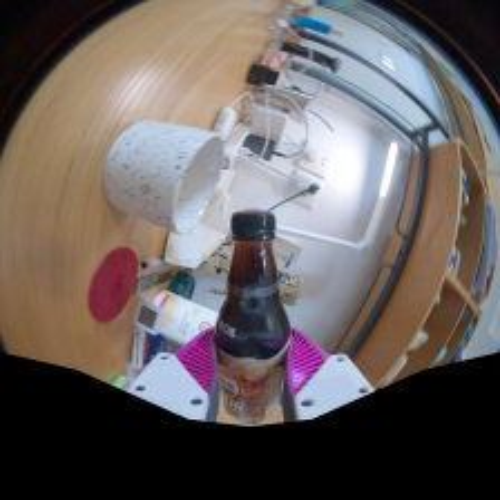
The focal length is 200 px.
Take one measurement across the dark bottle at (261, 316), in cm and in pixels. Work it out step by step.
Physical span ≈ 3.8 cm
Endpoints: (219, 316), (286, 316)
Span in the image = 286 − 219 = 67 px
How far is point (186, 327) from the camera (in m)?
0.288
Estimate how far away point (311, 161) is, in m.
0.469
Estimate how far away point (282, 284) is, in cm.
36.6
